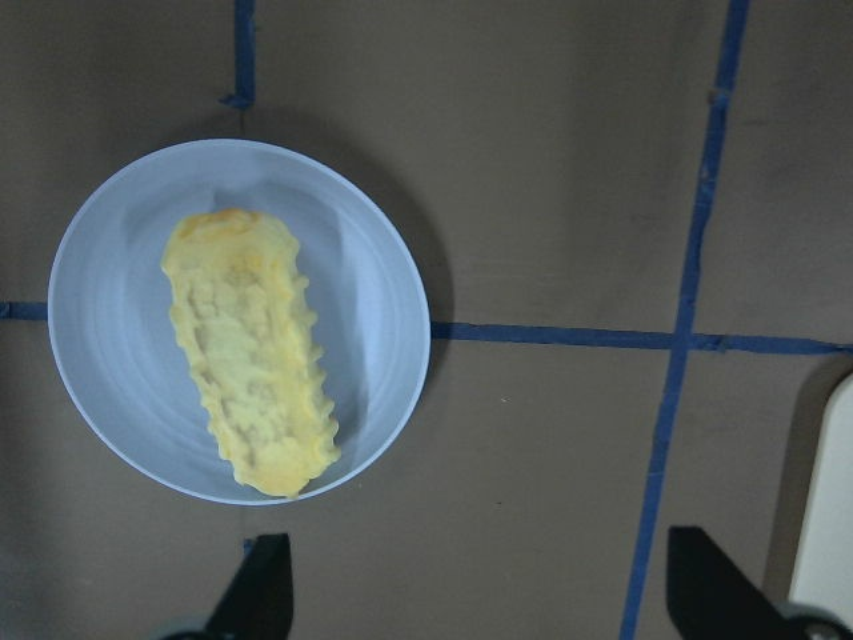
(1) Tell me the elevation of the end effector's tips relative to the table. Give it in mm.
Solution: 197 mm.
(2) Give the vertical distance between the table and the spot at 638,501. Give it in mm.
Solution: 0 mm.
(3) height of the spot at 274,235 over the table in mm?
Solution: 32 mm.
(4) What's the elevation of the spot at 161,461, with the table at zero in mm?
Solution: 21 mm.
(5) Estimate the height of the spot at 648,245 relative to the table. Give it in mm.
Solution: 0 mm.
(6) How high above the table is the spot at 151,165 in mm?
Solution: 20 mm.
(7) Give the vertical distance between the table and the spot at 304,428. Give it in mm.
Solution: 44 mm.
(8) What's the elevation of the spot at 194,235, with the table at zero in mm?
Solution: 39 mm.
